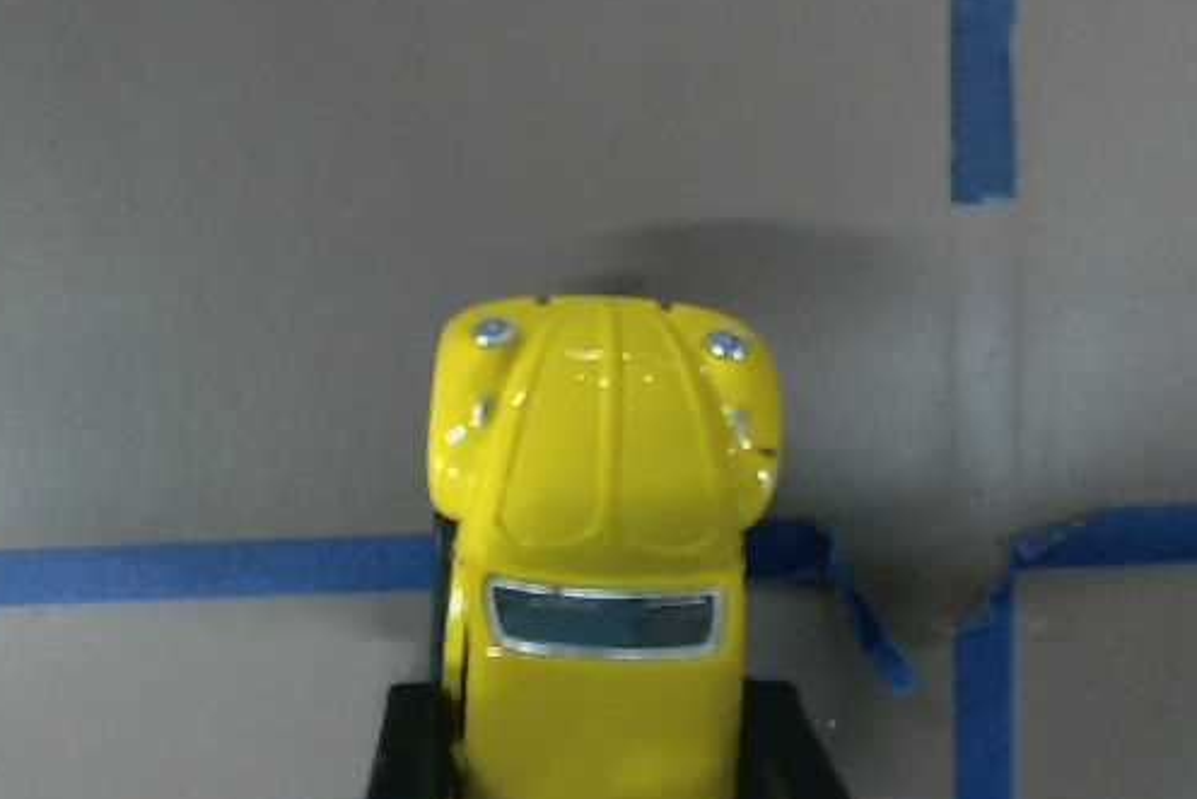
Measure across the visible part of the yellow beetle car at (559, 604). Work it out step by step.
Physical span ≈ 3.8 cm
Opposite edges: (447, 604), (742, 604)
Apparent span = 742 − 447 = 295 px
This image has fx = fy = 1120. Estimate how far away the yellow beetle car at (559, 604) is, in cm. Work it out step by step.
Distance from the camera = focal length × physical span ÷ apparent span = 1120 × 3.8 ÷ 295 = 14.4 cm
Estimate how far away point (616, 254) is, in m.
0.19
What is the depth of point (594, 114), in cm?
18.5
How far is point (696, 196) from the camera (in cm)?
18.6
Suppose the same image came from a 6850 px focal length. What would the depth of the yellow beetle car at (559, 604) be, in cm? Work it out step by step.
Distance from the camera = focal length × physical span ÷ apparent span = 6850 × 3.8 ÷ 295 = 88.2 cm
